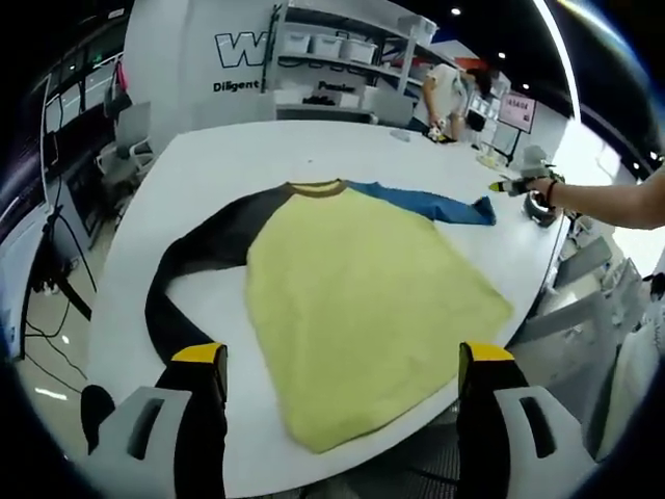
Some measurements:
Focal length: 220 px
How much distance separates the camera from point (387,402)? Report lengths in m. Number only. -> 0.17
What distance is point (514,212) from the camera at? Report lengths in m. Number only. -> 0.62
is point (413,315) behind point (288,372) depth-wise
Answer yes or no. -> yes
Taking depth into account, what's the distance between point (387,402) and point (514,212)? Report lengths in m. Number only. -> 0.81
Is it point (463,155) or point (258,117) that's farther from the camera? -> point (463,155)
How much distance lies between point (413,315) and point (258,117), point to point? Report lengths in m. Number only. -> 1.16
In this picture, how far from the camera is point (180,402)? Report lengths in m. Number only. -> 0.13
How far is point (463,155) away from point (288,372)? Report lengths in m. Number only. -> 1.44
